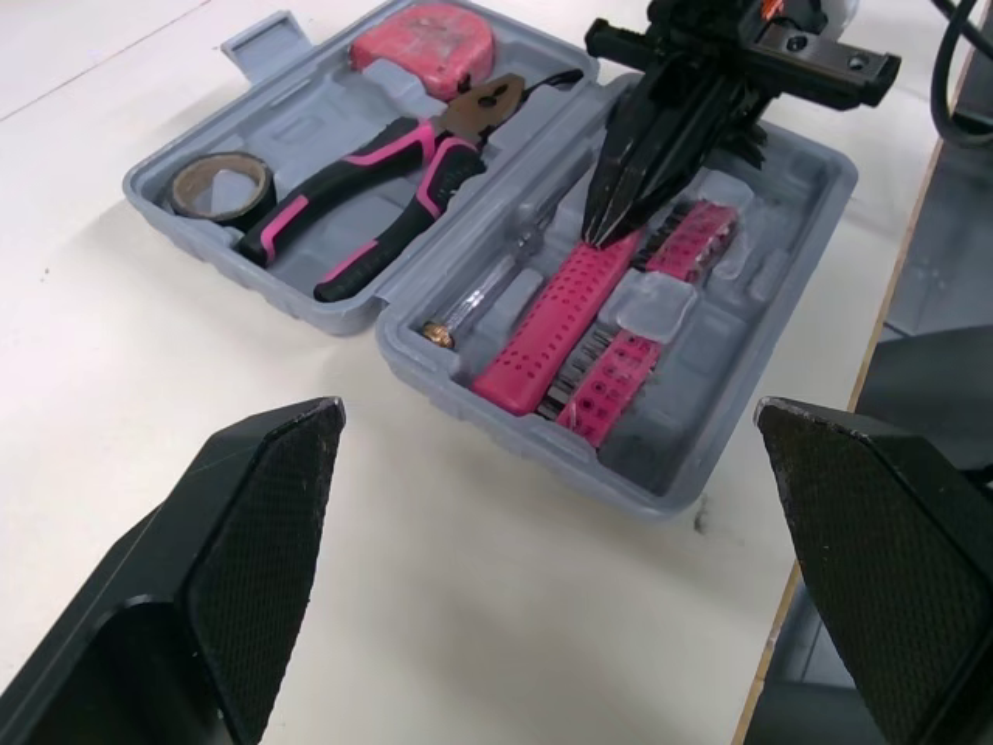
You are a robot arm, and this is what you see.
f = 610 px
Input: If you cut the photo in half but wanted to keep the open tool case @ (730, 419), which half would you throw away, right or left?
Options: right | left
Output: left
Input: After turning the image 90 degrees counterclockwise, is the tape roll above or below the driver handle?
Options: above | below
Output: below
Input: In photo terms, if a rope tied to the tape roll is pulled leftwards, does the tape roll move toward the centre or away from the centre?
Options: toward the centre | away from the centre
Output: away from the centre
Input: In a 1x2 grid whose cells are indexed by decreasing x, which cell contains the open tool case @ (730, 419), column 1 or column 0?
Options: column 1 | column 0
Output: column 0
